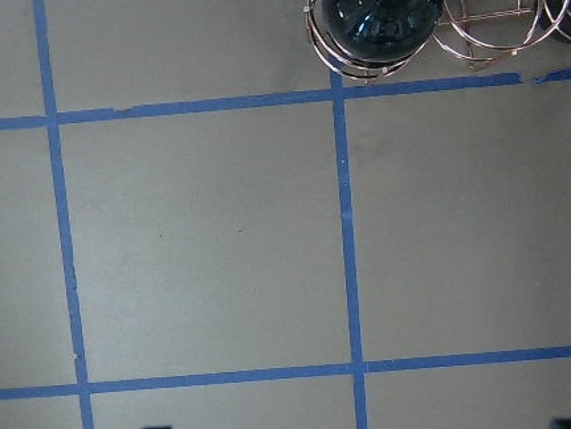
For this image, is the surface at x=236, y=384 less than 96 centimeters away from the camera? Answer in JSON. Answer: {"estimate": true}
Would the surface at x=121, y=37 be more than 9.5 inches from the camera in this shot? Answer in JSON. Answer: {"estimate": true}
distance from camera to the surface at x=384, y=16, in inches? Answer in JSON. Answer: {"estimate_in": 12.9}
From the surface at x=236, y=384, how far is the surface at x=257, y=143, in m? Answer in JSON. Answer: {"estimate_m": 0.214}
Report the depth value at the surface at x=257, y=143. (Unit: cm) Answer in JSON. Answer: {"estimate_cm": 52.3}
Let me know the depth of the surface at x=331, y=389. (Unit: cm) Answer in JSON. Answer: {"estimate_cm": 54.3}
